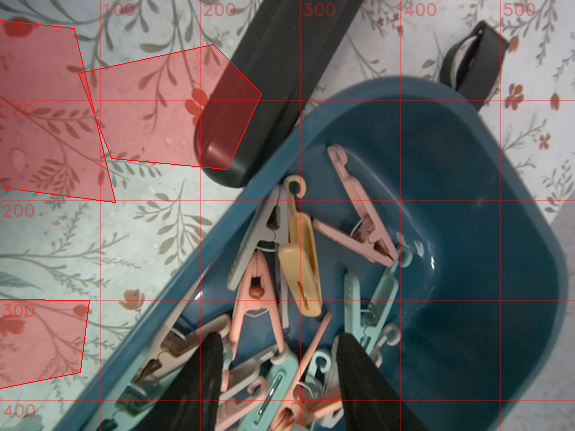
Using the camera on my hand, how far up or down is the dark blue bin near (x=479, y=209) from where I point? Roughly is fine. up: 4 cm
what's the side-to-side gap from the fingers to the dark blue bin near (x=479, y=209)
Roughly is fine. right: 10 cm
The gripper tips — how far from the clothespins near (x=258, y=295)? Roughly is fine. 4 cm
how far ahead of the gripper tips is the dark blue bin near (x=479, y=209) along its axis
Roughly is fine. 4 cm
